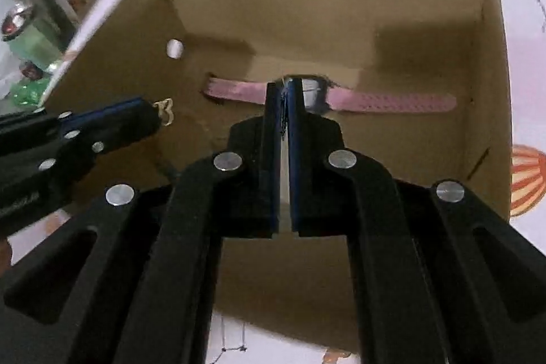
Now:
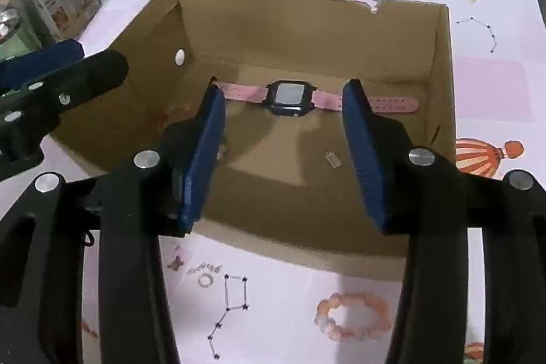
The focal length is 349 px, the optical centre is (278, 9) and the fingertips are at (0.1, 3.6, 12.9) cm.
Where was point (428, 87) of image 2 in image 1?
[471, 78]
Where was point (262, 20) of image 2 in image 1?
[264, 2]
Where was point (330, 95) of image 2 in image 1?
[350, 92]
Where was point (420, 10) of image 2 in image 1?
out of view
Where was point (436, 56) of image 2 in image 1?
[482, 41]
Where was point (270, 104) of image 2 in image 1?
[276, 106]
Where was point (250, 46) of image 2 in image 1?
[255, 33]
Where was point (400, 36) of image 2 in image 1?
[435, 17]
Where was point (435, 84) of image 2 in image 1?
[481, 77]
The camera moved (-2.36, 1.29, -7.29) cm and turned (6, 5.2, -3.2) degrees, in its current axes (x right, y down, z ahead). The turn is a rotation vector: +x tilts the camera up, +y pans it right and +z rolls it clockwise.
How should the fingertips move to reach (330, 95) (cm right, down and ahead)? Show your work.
Same point in image 1: (350, 92)
Lens distortion: small
Corrected for the turn = (350, 92) rotated by (-6, -5.2, 3.2) degrees = (313, 133)
Parallax in y = 133 - 95 = 38 px
Pixels from centre = 133 - 9 = 124 px
Depth = (focal length * move down - pixels from centre * move ahead) / parallax = (349 * 1.29 - 124 * (-7.29)) / 38 = (450.21 - (-903.96)) / 38 = 1354.17 / 38 = 35.6 cm
Right of the camera ~ 5.4 cm
Down from the camera ~ 9.0 cm
From the fingertips = (right, down, depth) - fingertips = (5.4, 9.0, 35.6) - (0.1, 3.6, 12.9) = (5.3, 5.4, 22.7) cm
Between the fingers? no
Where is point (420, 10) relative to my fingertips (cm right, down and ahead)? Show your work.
Same point in image 1: out of view, so can't triangulate
Estimated depth ~ 29.8 cm
Right of the camera ~ 12.9 cm
Down from the camera ~ 0.1 cm
From the fingertips = (right, down, depth) - fingertips = (12.9, 0.1, 29.8) - (0.1, 3.6, 12.9) = (12.8, -3.5, 16.9) cm
Between the fingers? no
